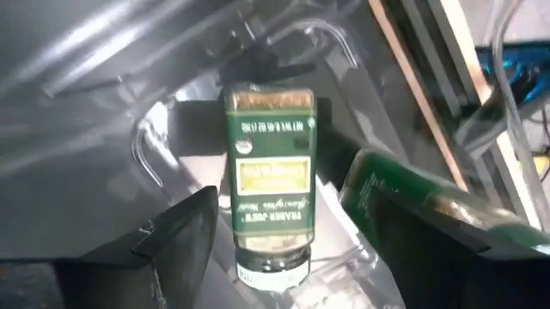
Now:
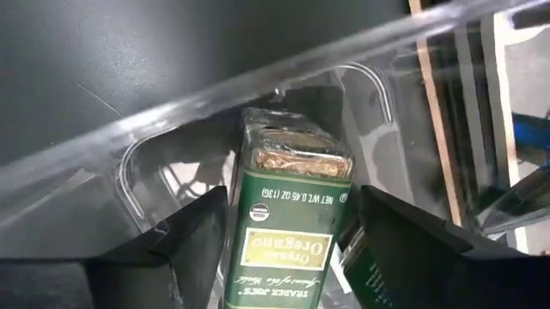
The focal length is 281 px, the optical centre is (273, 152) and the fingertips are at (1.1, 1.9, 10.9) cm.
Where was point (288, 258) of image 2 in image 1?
[277, 183]
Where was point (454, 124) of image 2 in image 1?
[418, 61]
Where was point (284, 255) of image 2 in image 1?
[272, 181]
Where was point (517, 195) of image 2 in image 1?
[489, 109]
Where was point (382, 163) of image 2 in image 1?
[364, 108]
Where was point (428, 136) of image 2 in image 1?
[398, 76]
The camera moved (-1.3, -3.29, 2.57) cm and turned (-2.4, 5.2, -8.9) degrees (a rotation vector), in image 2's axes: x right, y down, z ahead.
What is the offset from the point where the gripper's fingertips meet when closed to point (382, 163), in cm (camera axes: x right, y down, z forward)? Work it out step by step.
Same point in image 1: (364, 108)
Lens distortion: small
Corrected for the turn = (364, 108) rotated by (2.4, -5.2, 8.9) degrees = (344, 110)
Parallax in y = 110 - 163 = -53 px
Pixels from centre = 110 - 152 = -42 px
Depth = (focal length × move down - pixels from centre × move ahead) / parallax = (281 × (-3.29) - (-42) × 2.57) / (-53) = (-924.49 - (-107.94)) / (-53) = -816.55 / (-53) = 15.4 cm
Right of the camera = (x - centre x) × depth / focal length = (382 - 273) × 15.4 / 281 = 6.0 cm
Down from the camera = (y - centre y) × depth / focal length = (163 - 152) × 15.4 / 281 = 0.6 cm
Offset = (right, down, depth) - fingertips = (6.0, 0.6, 15.4) - (1.1, 1.9, 10.9) = (4.9, -1.3, 4.5) cm
Between the fingers? no
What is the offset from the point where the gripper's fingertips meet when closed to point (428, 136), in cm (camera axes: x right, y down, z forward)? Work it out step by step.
Same point in image 1: (398, 76)
Lens distortion: small
Corrected for the turn = (398, 76) rotated by (2.4, -5.2, 8.9) degrees = (380, 84)
Parallax in y = 84 - 136 = -52 px
Pixels from centre = 84 - 152 = -68 px
Depth = (focal length × move down - pixels from centre × move ahead) / parallax = (281 × (-3.29) - (-68) × 2.57) / (-52) = (-924.49 - (-174.76)) / (-52) = -749.73 / (-52) = 14.4 cm
Right of the camera = (x - centre x) × depth / focal length = (428 - 273) × 14.4 / 281 = 7.9 cm
Down from the camera = (y - centre y) × depth / focal length = (136 - 152) × 14.4 / 281 = -0.8 cm
Offset = (right, down, depth) - fingertips = (7.9, -0.8, 14.4) - (1.1, 1.9, 10.9) = (6.8, -2.7, 3.5) cm
Between the fingers? no
